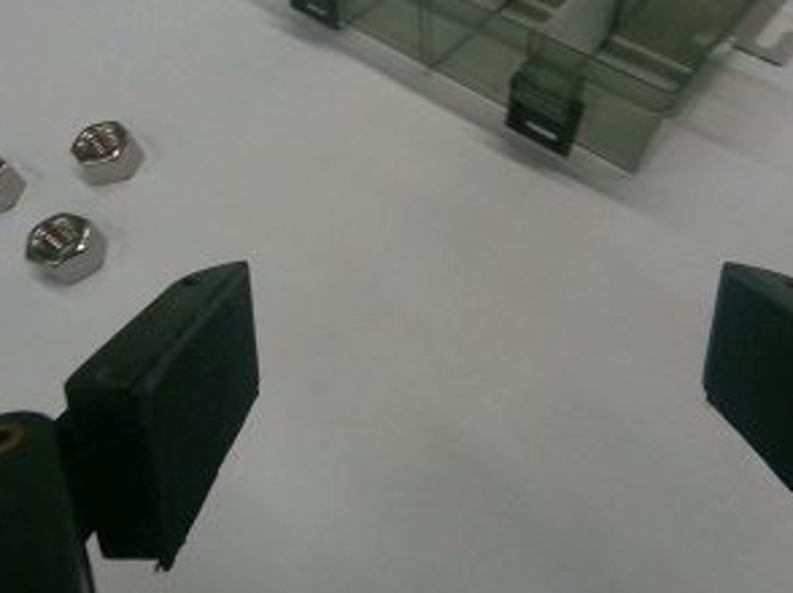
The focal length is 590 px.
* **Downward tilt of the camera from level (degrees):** 62
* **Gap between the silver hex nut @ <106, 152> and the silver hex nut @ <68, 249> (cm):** 2.3
